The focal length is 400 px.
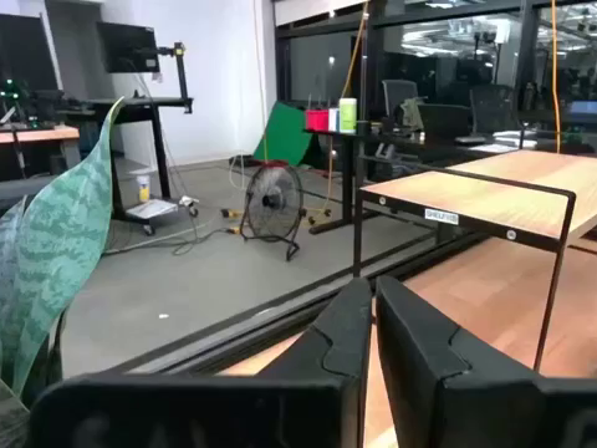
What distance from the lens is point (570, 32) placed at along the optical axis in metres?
3.048

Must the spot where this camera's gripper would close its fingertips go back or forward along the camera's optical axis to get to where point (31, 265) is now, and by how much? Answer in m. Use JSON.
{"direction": "forward", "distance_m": 0.085}

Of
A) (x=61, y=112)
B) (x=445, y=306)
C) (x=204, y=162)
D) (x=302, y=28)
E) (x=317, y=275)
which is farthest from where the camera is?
(x=204, y=162)

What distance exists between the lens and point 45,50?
9.211 ft

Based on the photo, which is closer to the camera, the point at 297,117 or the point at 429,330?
the point at 429,330

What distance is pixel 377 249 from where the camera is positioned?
2.958m

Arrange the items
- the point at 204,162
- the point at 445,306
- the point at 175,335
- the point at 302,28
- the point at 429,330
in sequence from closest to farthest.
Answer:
the point at 429,330 → the point at 445,306 → the point at 175,335 → the point at 302,28 → the point at 204,162

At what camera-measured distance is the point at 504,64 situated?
10.628 ft

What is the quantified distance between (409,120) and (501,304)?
2.545 m

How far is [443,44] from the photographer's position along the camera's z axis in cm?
348.6

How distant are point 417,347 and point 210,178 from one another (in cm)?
529.1

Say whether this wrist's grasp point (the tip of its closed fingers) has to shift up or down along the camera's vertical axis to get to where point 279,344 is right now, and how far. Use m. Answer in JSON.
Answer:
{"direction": "down", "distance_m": 0.102}

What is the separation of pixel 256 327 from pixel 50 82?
3.155 meters

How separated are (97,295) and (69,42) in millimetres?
2798

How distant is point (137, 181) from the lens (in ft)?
12.518

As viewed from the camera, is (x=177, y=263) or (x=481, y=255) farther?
(x=177, y=263)

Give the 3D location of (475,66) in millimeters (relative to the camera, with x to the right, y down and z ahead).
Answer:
(1537, -1363, 3368)

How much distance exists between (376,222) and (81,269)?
11.346 feet

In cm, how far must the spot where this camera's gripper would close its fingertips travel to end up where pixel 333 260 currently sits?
271.9

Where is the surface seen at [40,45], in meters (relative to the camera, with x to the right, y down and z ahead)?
(-1.686, -1.171, 2.784)

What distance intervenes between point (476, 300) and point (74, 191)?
1.456 ft

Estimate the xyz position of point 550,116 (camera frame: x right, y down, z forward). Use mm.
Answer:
(2102, -899, 3183)

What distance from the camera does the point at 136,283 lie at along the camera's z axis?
2.586 metres

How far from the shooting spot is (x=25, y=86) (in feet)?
9.066

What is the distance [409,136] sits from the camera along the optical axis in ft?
8.378

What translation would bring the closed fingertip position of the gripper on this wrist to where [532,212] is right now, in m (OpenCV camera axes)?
(0.180, -0.030, 0.218)

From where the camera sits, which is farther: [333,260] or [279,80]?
[279,80]
